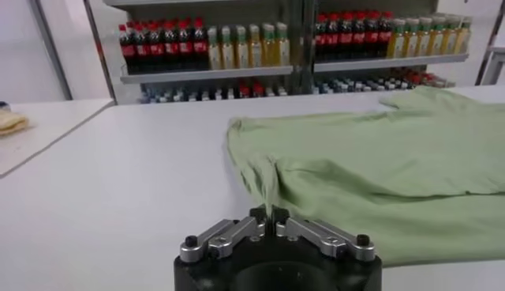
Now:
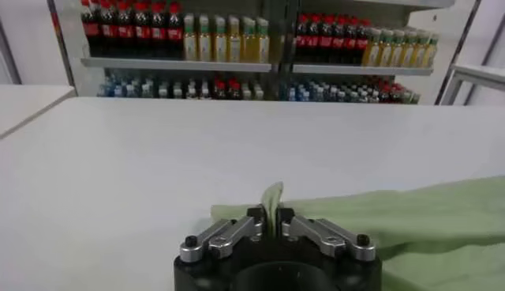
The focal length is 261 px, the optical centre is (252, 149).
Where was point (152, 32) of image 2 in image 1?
[180, 47]
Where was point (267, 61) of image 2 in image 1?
[288, 63]
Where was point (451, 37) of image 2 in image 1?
[486, 17]
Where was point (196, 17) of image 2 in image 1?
[219, 28]
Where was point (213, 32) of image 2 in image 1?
[235, 41]
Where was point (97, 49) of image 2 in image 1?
[134, 68]
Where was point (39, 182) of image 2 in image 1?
[87, 168]
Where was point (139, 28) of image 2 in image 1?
[168, 44]
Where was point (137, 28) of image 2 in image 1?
[167, 44]
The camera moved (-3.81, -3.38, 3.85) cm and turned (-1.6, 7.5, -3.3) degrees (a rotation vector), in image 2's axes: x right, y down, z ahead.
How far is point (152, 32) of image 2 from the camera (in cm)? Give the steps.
Same point in image 1: (180, 47)
Lens distortion: small
Corrected for the turn = (180, 47) rotated by (1.6, -7.5, 3.3) degrees = (147, 28)
Parallax in x = 147 - 152 = -5 px, too small to triangulate
Depth ≈ 119.6 cm
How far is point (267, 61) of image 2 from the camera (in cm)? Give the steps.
Same point in image 1: (288, 63)
Lens distortion: small
Corrected for the turn = (288, 63) rotated by (1.6, -7.5, 3.3) degrees = (259, 57)
Parallax in x = 259 - 267 = -8 px, too small to triangulate
Depth ≈ 133.9 cm
